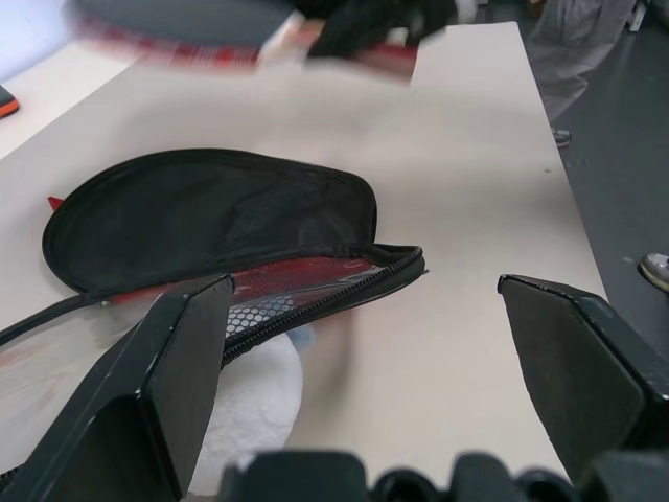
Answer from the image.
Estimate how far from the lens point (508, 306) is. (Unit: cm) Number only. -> 10.3
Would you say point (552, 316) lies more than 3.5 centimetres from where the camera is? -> yes
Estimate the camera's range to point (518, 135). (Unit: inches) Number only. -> 14.9
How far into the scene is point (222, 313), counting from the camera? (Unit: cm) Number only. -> 9.7
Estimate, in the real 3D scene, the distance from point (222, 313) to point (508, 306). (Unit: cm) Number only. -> 7.1
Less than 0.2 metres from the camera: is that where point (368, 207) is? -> no
